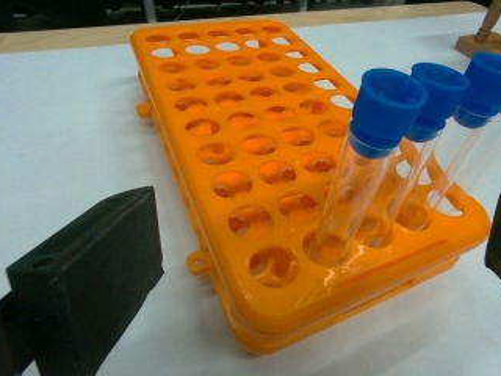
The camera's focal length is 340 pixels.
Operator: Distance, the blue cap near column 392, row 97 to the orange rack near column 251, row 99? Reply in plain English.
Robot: The real-world distance between the blue cap near column 392, row 97 and the orange rack near column 251, row 99 is approximately 133 mm.
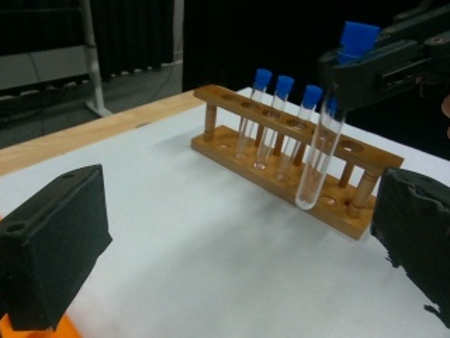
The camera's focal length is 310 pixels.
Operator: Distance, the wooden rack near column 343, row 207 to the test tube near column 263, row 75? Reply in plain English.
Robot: The real-world distance between the wooden rack near column 343, row 207 and the test tube near column 263, row 75 is approximately 167 mm.
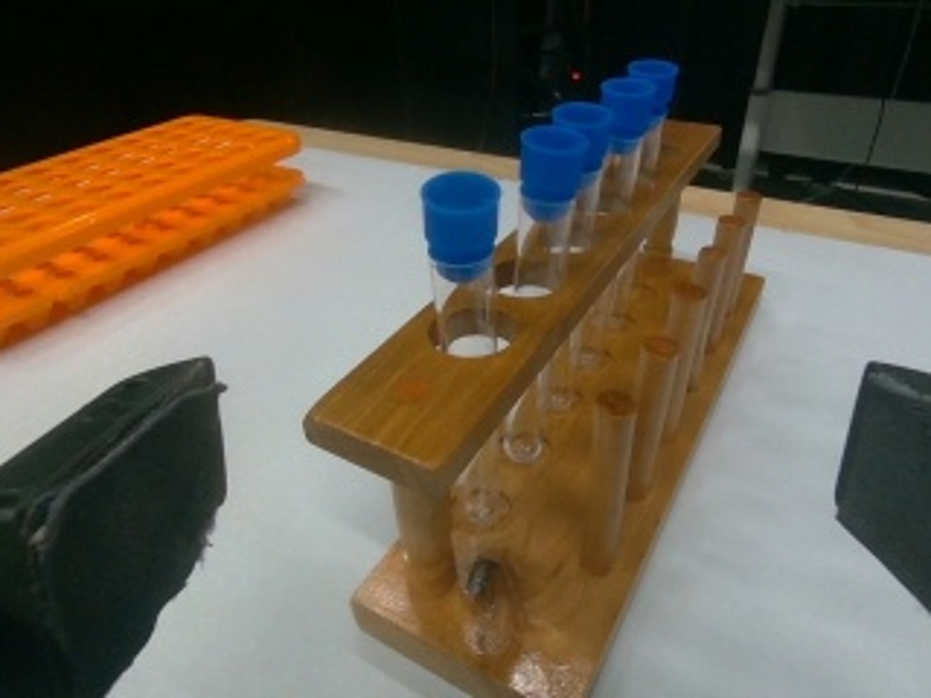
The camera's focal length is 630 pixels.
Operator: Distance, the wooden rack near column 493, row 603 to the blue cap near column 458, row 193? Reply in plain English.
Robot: The real-world distance between the wooden rack near column 493, row 603 and the blue cap near column 458, row 193 is approximately 109 mm.
